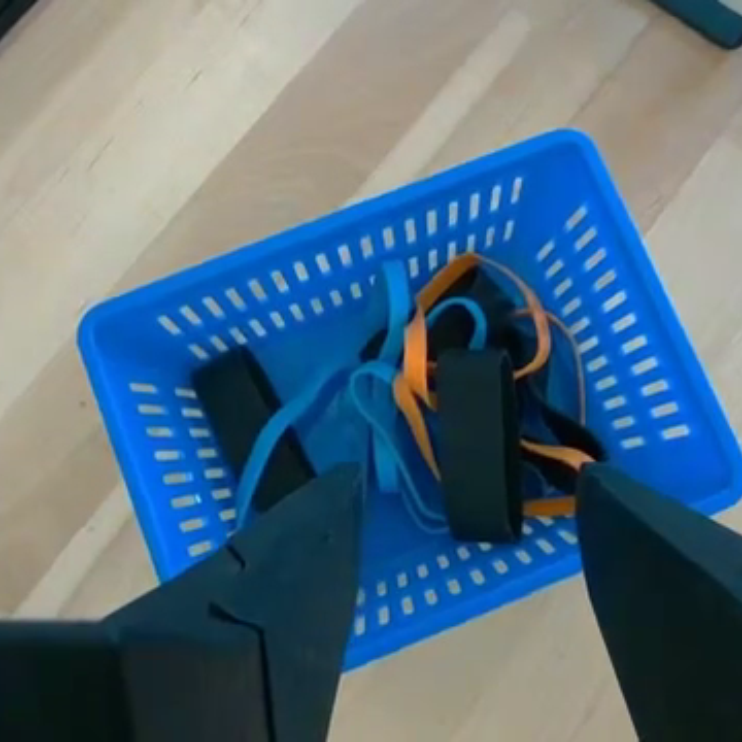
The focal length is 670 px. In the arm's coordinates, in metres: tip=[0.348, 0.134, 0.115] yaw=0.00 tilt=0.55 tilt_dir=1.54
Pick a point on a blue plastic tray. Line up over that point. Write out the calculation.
Blue plastic tray: pixel (526, 207)
Spot straight below the gripper: (431, 503)
Offset right in the picture ~ 0.030 m
Offset up in the picture ~ 0.093 m
Picture right, in the arm's axes = (cos(yaw), sin(yaw)) = (cos(0.00), sin(0.00)) = (1.000, 0.000)
Picture up, in the arm's axes = (-sin(yaw), cos(yaw)) = (0.000, 1.000)
Move = offset right * picture right + offset up * picture up = 0.030 * (1.000, 0.000) + 0.093 * (0.000, 1.000) = (0.030, 0.093) m
Target = tip + move = (0.348, 0.134) + (0.030, 0.093) = (0.378, 0.227) m
Length of the move = sqrt(0.030**2 + 0.093**2) = 0.098 m
Lined up before the move (within 0.02 m)? 0.098 >= 0.02, so no
